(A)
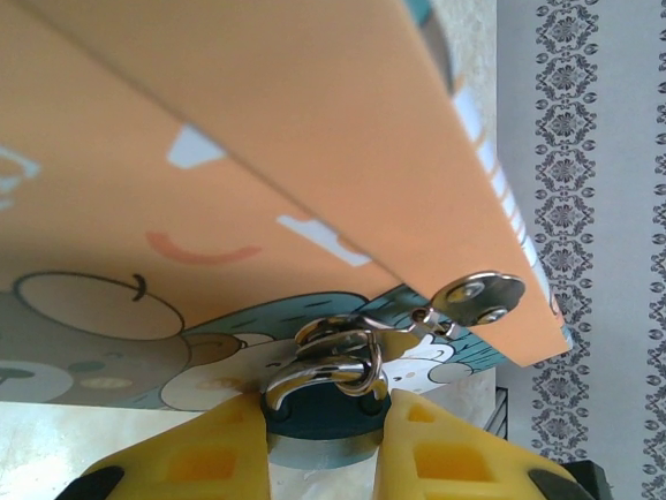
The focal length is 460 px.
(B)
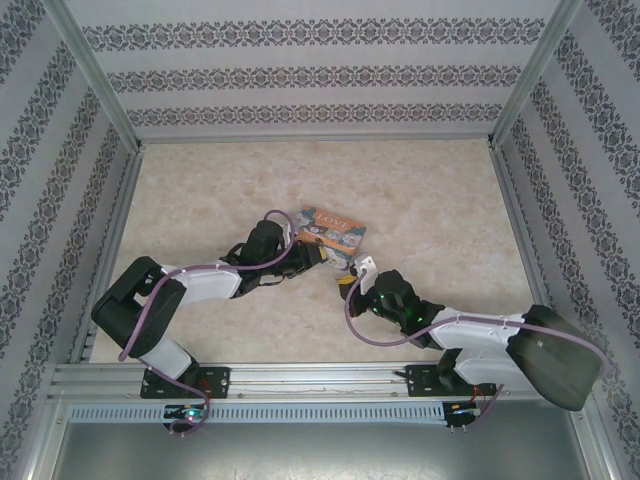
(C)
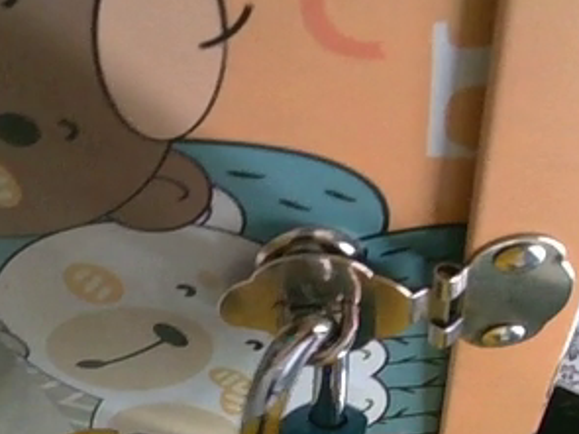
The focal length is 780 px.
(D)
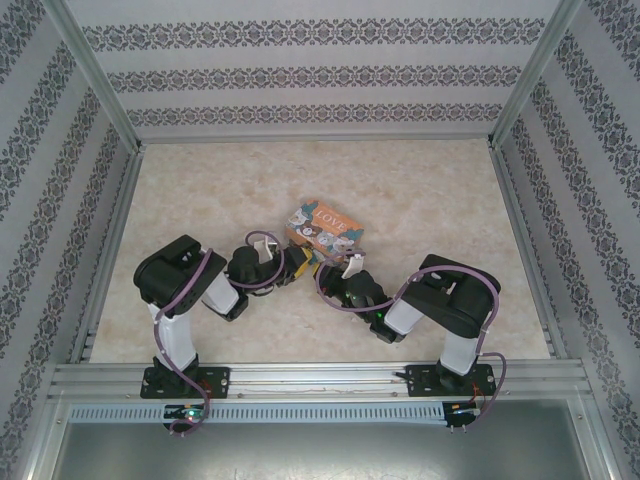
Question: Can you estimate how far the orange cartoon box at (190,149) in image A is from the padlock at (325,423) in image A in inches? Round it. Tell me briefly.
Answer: Close to 2 inches.

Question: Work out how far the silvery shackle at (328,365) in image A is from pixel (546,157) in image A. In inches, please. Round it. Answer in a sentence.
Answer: It's about 25 inches.

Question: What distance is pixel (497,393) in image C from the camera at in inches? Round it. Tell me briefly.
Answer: Maybe 4 inches.

